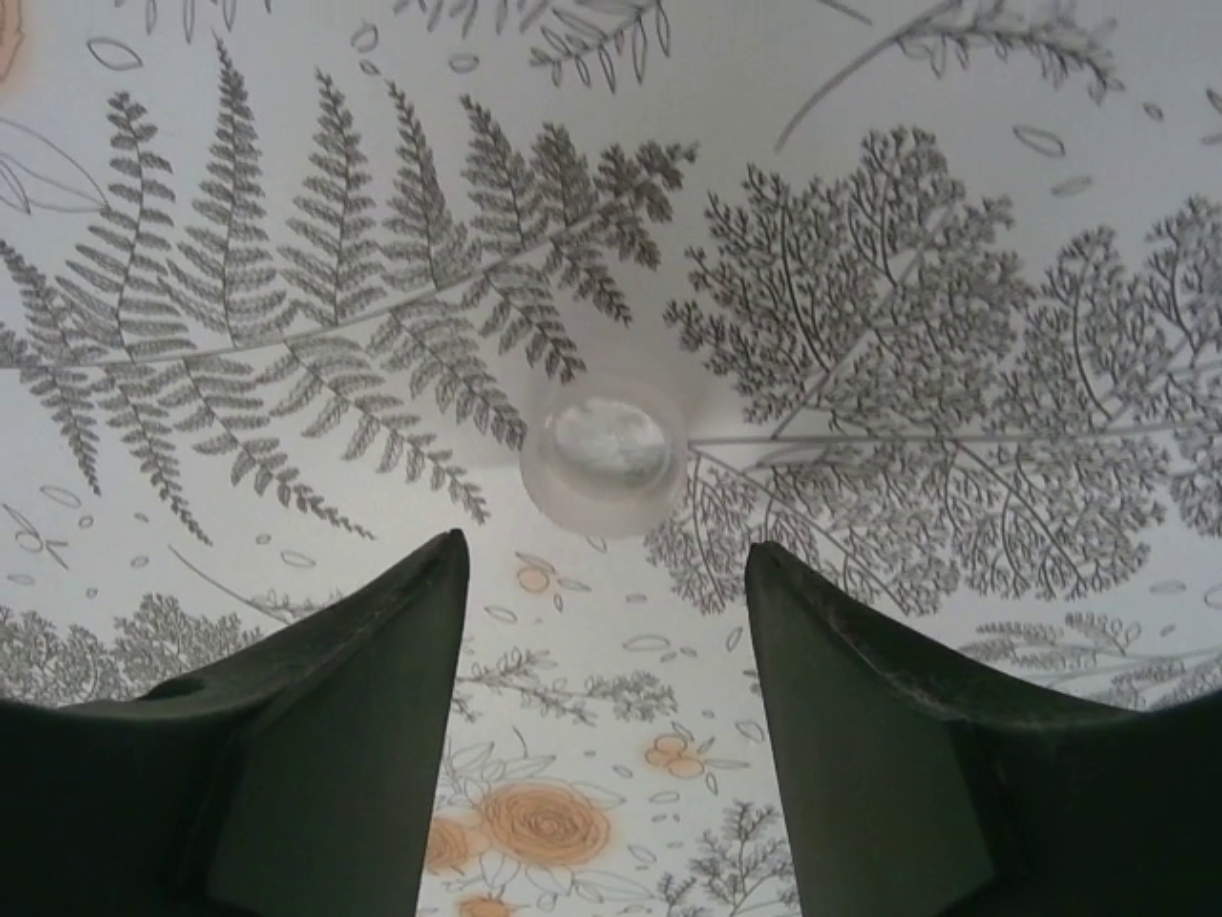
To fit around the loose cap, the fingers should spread 3.4 cm.
